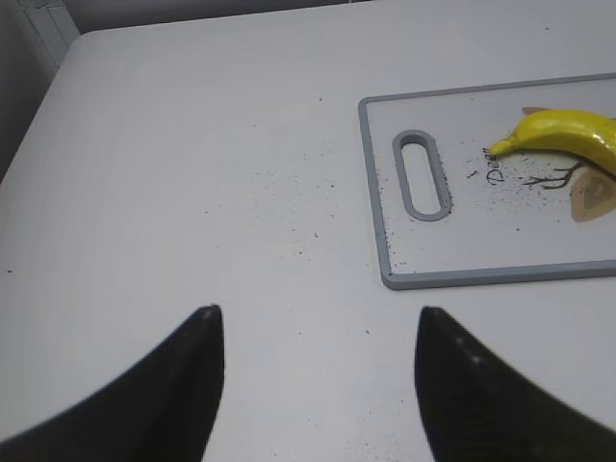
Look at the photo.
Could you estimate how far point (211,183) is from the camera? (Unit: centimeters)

45.2 cm

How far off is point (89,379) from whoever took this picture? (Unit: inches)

13.5 in

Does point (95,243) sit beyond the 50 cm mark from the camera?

No

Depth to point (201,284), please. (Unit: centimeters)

38.4 cm

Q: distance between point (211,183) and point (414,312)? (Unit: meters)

0.224 m

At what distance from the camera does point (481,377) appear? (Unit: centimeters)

9.3 cm

